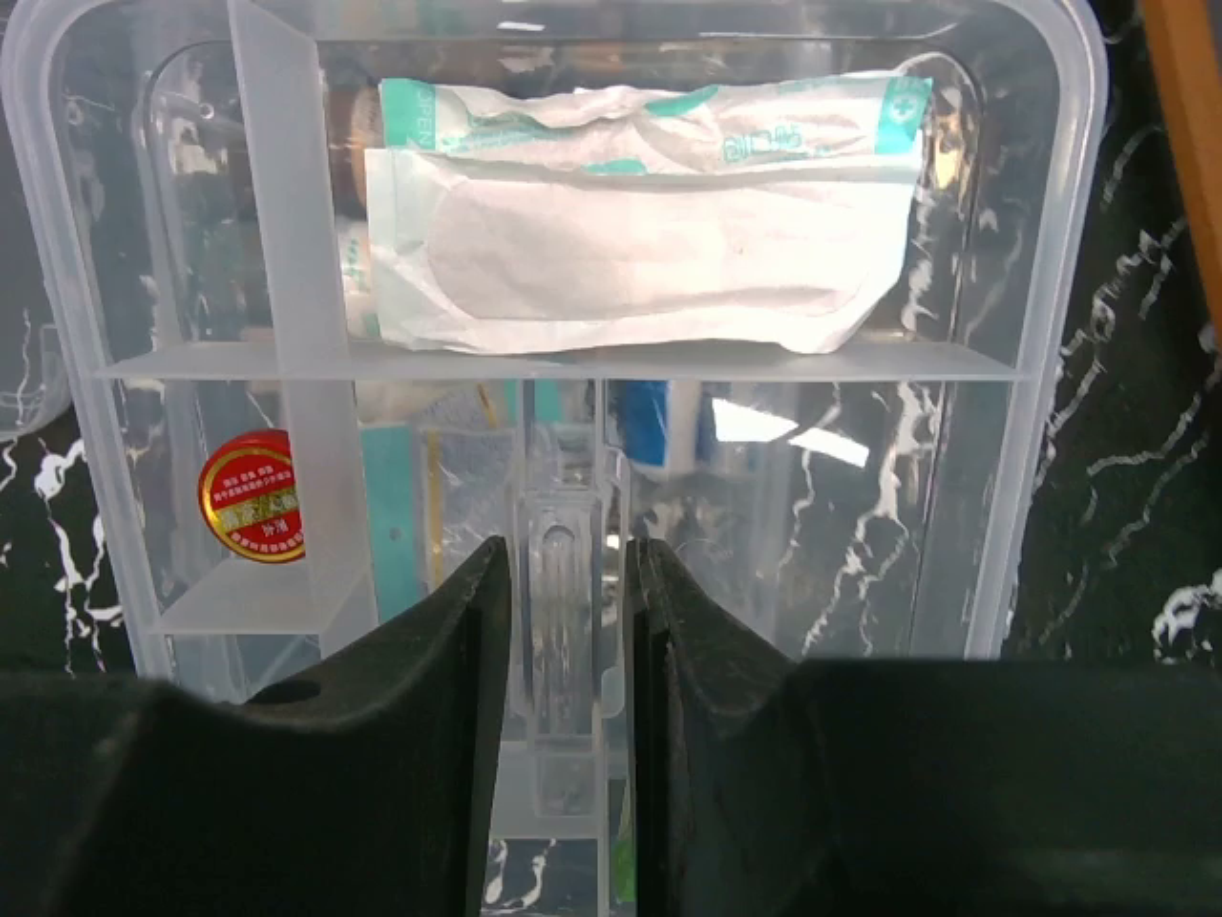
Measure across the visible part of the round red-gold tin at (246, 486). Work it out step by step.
Real size ≈ 2.4 cm
Edges: (239, 435), (257, 560)
Apparent size = √((257 − 239)² + (560 − 435)²) = 126 px
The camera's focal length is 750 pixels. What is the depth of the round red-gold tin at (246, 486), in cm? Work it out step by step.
Distance from the camera = focal length × real size / apparent size = 750 × 2.4 / 126 = 14.3 cm
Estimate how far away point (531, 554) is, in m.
0.136
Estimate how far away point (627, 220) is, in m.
0.117
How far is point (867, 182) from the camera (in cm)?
11.4
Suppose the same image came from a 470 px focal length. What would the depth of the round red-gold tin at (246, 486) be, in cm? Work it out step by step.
Distance from the camera = focal length × real size / apparent size = 470 × 2.4 / 126 = 9.0 cm
